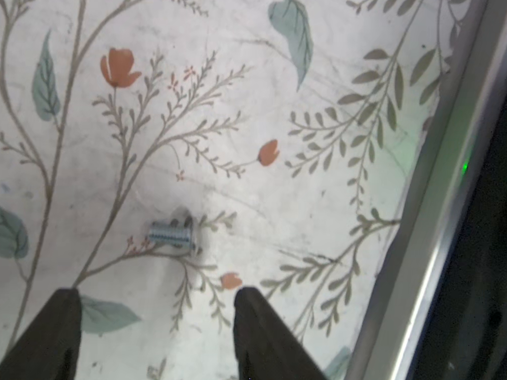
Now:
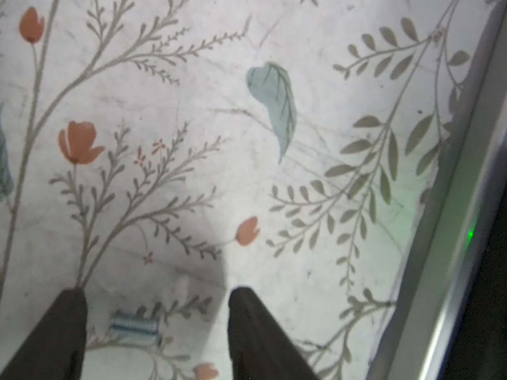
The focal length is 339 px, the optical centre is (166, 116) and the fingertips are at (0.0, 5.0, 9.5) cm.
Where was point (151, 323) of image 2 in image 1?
[183, 233]
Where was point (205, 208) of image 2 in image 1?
[231, 130]
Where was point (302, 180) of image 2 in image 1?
[317, 107]
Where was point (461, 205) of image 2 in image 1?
[459, 134]
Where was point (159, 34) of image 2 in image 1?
out of view
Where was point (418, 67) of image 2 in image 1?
[423, 5]
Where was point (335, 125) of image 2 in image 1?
[347, 57]
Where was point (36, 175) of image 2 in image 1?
[81, 97]
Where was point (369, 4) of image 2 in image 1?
out of view
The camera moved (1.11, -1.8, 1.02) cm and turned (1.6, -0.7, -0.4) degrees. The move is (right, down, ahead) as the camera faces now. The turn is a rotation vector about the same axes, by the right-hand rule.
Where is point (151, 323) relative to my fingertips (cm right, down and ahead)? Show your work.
Same point in image 1: (183, 233)
Lens distortion: small
Without the rotation = (183, 233) rotated by (-1.6, 0.7, 0.4) degrees = (186, 244)
Shift in y = 244 - 323 = -79 px
Pixels from centre = 244 - 116 = 128 px
Depth = (focal length × move down - pixels from centre × move ahead) / shift = (339 × (-1.8) - 128 × 1.02) / (-79) = (-610.2 - 130.56) / (-79) = -740.76 / (-79) = 9.4 cm
Right of the camera ≈ -0.4 cm
Down from the camera ≈ 5.4 cm
Offset = (right, down, depth) - fingertips = (-0.4, 5.4, 9.4) - (0.0, 5.0, 9.5) = (-0.4, 0.4, -0.1) cm
Between the fingers? yes
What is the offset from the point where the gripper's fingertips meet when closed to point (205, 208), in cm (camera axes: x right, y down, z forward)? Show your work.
Same point in image 1: (231, 130)
Lens distortion: small
Without the rotation = (231, 130) rotated by (-1.6, 0.7, 0.4) degrees = (235, 140)
Shift in y = 140 - 208 = -68 px
Pixels from centre = 140 - 116 = 24 px
Depth = (focal length × move down - pixels from centre × move ahead) / shift = (339 × (-1.8) - 24 × 1.02) / (-68) = (-610.2 - 24.48) / (-68) = -634.68 / (-68) = 9.3 cm
Right of the camera = (x - centre x) × depth / focal length = (205 - 166) × 9.3 / 339 = 1.1 cm
Down from the camera = (y - centre y) × depth / focal length = (208 - 116) × 9.3 / 339 = 2.5 cm
Offset = (right, down, depth) - fingertips = (1.1, 2.5, 9.3) - (0.0, 5.0, 9.5) = (1.1, -2.5, -0.2) cm
Between the fingers? no
